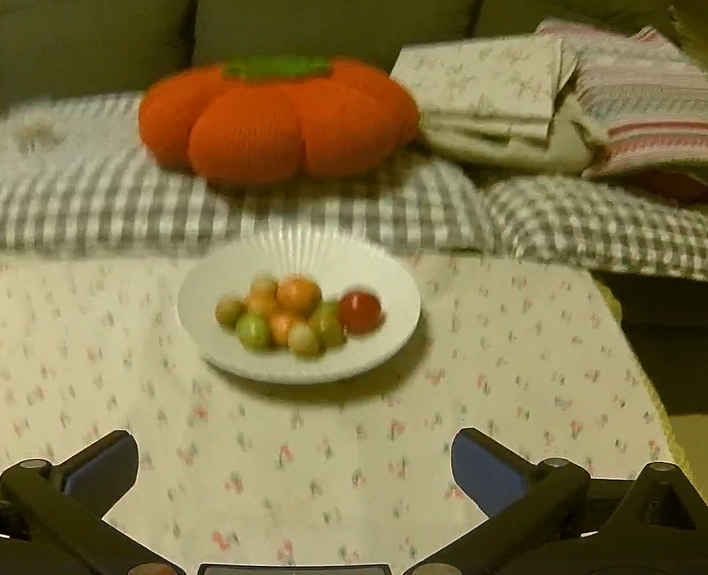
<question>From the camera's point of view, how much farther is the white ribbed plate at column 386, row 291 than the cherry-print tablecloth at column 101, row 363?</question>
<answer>7 cm</answer>
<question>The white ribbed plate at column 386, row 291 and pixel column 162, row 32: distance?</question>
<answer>82 cm</answer>
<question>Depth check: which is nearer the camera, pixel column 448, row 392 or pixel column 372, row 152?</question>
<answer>pixel column 448, row 392</answer>
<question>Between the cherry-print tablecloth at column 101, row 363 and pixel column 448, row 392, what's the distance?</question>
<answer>31 cm</answer>
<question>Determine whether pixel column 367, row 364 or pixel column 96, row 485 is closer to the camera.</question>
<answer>pixel column 96, row 485</answer>
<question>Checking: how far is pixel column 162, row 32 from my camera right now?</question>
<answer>88 cm</answer>
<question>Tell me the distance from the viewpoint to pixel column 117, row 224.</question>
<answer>51 cm</answer>
